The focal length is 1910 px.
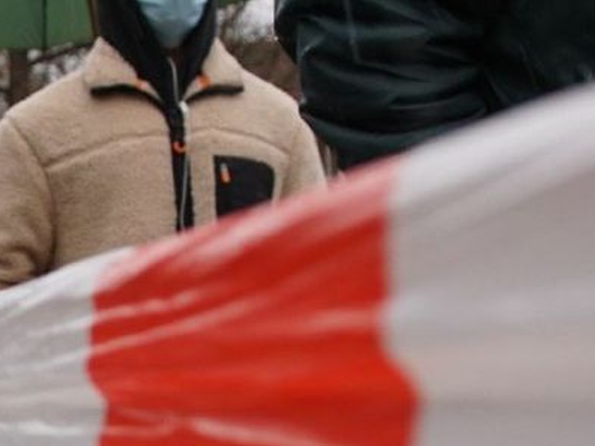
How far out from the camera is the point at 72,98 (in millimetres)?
3270

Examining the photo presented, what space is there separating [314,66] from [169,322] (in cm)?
94

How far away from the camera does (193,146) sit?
10.7 ft

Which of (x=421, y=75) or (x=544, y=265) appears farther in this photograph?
(x=421, y=75)

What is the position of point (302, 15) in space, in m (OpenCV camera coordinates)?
(0.01, -0.25, 2.30)

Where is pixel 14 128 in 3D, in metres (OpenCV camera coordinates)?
(-0.48, -0.16, 3.23)

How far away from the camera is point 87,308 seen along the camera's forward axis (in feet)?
5.13

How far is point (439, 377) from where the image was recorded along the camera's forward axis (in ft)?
3.38

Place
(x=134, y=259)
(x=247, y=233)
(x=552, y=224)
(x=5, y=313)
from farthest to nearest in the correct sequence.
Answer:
(x=5, y=313)
(x=134, y=259)
(x=247, y=233)
(x=552, y=224)

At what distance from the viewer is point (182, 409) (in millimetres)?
1305

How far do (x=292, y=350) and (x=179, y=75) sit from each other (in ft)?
7.29

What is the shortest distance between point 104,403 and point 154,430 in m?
0.14

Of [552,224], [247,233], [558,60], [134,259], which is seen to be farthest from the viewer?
[558,60]

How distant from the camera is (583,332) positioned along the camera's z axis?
37.8 inches

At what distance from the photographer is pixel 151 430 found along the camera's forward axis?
1363 mm

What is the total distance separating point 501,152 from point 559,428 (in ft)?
0.51

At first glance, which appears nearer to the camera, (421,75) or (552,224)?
(552,224)

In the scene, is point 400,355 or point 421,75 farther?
point 421,75

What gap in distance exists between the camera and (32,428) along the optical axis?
66.4 inches

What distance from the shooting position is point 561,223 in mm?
978

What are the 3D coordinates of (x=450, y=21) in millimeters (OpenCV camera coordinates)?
(173, -231, 2236)

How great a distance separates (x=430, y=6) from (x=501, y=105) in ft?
0.46

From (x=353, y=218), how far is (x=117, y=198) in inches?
83.8
